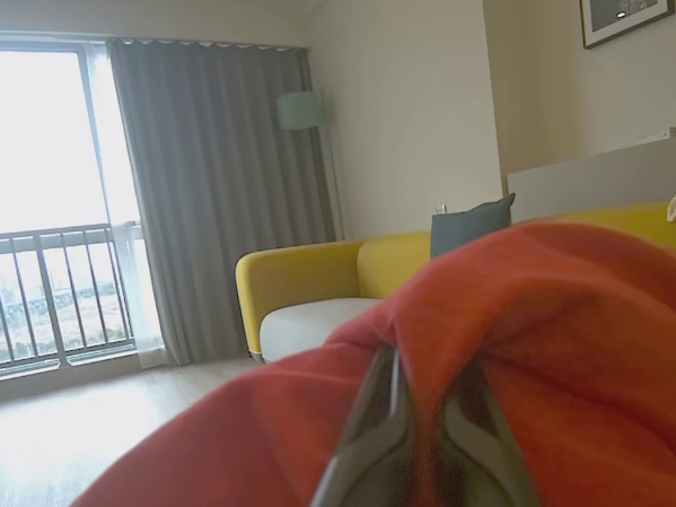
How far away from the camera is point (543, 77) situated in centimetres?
236.2

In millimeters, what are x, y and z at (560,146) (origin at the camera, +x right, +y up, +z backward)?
(957, 472, -2314)

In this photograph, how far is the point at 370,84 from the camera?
10.400 feet

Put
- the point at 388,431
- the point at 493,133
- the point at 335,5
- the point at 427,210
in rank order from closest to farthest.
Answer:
the point at 388,431
the point at 493,133
the point at 427,210
the point at 335,5

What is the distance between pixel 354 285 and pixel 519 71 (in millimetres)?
1343

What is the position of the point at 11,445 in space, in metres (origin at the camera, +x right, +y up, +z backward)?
(-1.290, -0.771, -2.398)

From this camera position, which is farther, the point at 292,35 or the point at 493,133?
the point at 292,35

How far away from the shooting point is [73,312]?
3353 millimetres

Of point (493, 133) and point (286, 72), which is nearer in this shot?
point (493, 133)

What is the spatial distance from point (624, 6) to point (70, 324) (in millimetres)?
3162

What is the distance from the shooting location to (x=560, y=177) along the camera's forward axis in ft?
6.424

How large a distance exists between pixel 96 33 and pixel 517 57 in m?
2.236

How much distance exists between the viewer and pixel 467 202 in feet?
8.347

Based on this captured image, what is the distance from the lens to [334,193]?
3.782m

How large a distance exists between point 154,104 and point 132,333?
1319mm

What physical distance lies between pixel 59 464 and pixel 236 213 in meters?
1.855

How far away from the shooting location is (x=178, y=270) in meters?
3.469

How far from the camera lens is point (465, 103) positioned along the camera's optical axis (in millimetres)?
2465

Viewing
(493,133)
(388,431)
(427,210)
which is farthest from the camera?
(427,210)

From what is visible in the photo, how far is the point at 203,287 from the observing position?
3512 millimetres

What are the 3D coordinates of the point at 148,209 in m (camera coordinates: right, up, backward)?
(-1.054, 0.243, -3.403)

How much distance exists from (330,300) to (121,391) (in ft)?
4.073

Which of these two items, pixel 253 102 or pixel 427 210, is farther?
pixel 253 102
